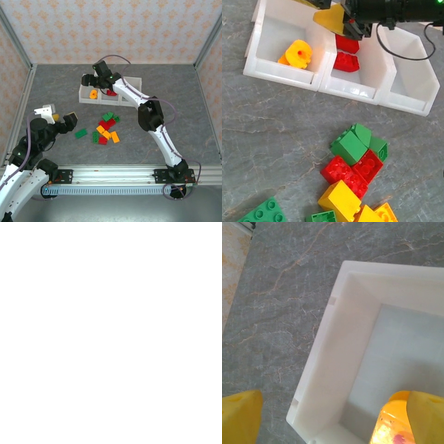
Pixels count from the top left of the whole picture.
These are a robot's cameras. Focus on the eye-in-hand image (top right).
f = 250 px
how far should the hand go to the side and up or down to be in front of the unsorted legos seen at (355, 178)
right: 5 cm; down: 21 cm
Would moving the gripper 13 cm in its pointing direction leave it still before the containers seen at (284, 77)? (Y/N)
Y
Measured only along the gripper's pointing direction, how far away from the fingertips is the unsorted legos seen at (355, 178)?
18 cm
